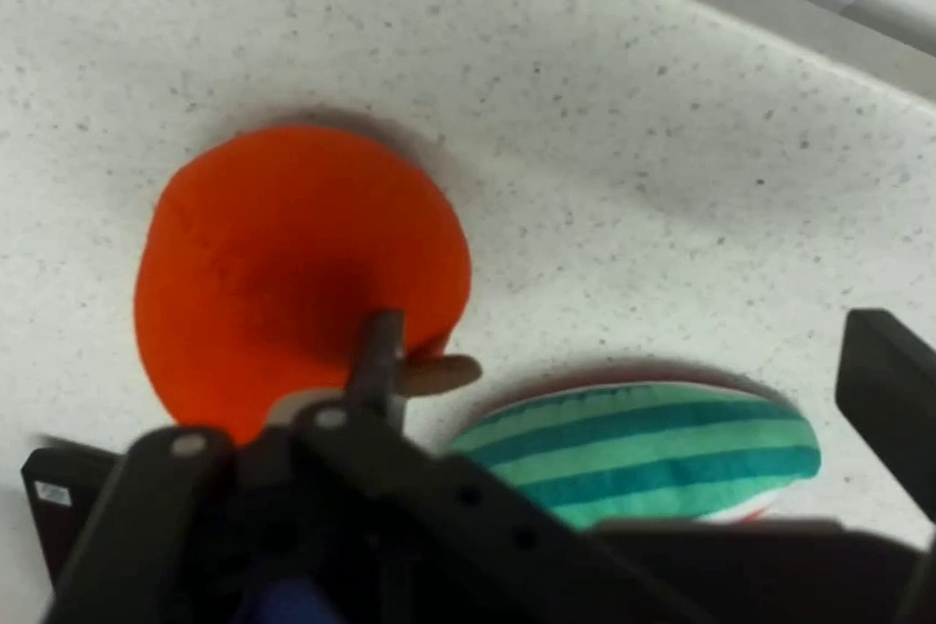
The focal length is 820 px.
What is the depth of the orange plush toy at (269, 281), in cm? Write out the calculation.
True size ~ 7.8 cm
Edges: (134, 316), (463, 231)
Size in pixels = sqrt((463 - 134)**2 + (316 - 231)**2) = 340 px
Depth = focal length * true size / size in pixels = 820 * 7.8 / 340 = 18.8 cm
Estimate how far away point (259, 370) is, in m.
0.17
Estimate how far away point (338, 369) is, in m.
0.18
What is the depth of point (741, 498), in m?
0.23
